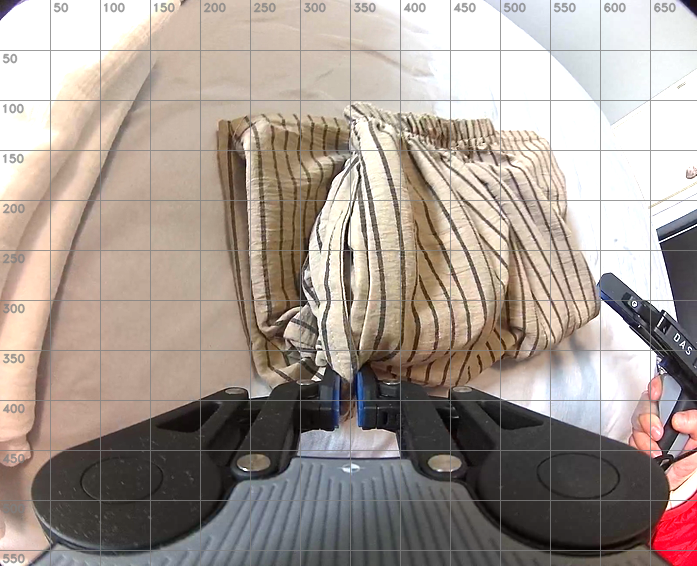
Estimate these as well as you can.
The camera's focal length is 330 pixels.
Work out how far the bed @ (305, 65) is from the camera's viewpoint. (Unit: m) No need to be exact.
About 0.24 meters from the camera.
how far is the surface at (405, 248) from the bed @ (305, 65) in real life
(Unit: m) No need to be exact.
I get 0.23 meters.
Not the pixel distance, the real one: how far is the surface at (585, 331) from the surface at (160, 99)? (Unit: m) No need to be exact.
They're about 0.49 meters apart.
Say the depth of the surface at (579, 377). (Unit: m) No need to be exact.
Around 0.29 meters.
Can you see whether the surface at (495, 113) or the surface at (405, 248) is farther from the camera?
The surface at (495, 113) is more distant.
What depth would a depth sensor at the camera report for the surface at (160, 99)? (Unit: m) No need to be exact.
Around 0.18 meters.
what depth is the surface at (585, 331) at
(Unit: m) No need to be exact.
That's 0.32 meters.
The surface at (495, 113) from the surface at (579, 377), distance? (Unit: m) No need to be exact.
It's about 0.35 meters.
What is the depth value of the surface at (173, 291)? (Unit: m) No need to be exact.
0.16 meters, roughly.
